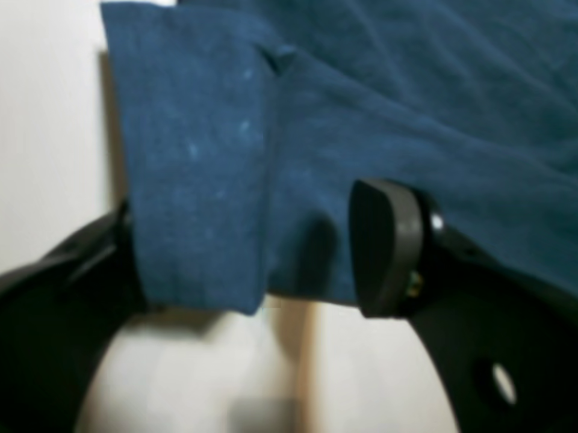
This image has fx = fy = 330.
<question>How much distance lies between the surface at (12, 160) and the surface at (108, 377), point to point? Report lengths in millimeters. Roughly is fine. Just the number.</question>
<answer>84</answer>
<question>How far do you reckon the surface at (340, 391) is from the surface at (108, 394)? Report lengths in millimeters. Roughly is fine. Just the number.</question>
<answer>102</answer>
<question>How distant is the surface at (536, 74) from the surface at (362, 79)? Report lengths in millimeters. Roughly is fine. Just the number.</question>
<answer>137</answer>
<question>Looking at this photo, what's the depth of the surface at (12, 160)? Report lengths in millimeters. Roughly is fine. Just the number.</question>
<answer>103</answer>
